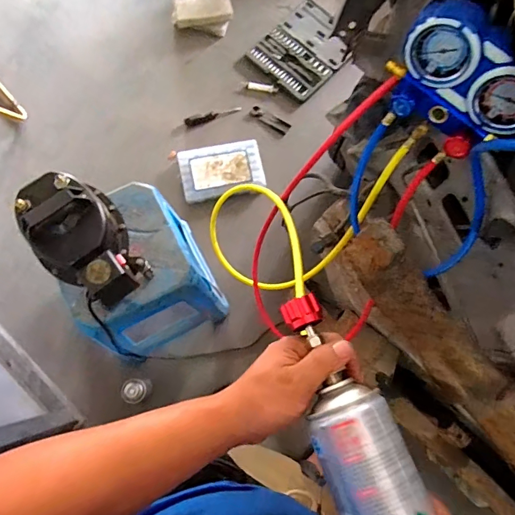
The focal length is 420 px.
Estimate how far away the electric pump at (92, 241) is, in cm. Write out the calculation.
Edges: (34, 180), (123, 299)
Actual size parallel to the image plane ≈ 26.4 cm
Apparent size = sqrt((123 - 34)^2 + (299 - 180)^2) = 149 px
Distance = focal length * actual size / apparent size = 420 * 26.4 / 149 = 74.4 cm
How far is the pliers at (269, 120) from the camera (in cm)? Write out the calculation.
Edges: (251, 108), (288, 131)
Actual size parallel to the image plane ≈ 15.8 cm
Apparent size = sqrt((288 - 251)^2 + (131 - 108)^2) = 44 px
Distance = focal length * actual size / apparent size = 420 * 15.8 / 44 = 150.8 cm
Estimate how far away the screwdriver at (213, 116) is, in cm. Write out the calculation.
Edges: (184, 124), (241, 107)
Actual size parallel to the image plane ≈ 21.6 cm
Apparent size = sqrt((241 - 184)^2 + (124 - 107)^2) = 59 px
Distance = focal length * actual size / apparent size = 420 * 21.6 / 59 = 153.8 cm
